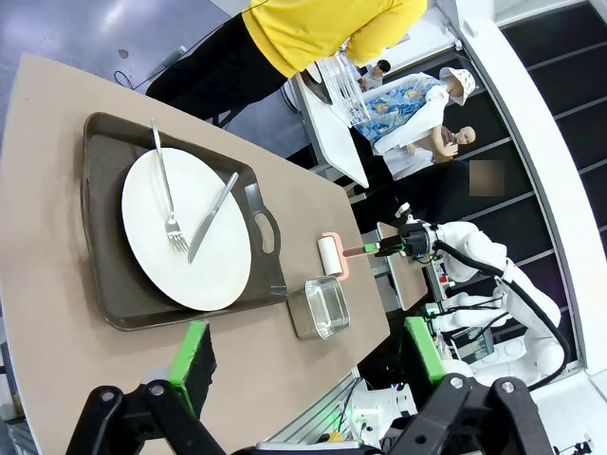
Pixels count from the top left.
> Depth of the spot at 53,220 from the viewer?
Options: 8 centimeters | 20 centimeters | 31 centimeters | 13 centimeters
31 centimeters
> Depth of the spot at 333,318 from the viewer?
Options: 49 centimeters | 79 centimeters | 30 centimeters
79 centimeters
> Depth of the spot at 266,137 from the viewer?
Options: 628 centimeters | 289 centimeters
289 centimeters
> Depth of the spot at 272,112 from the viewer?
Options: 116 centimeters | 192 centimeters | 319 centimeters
319 centimeters
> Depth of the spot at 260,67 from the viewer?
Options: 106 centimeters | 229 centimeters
106 centimeters
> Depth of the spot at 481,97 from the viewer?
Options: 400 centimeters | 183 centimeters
400 centimeters
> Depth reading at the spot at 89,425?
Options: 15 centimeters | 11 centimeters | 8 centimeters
8 centimeters
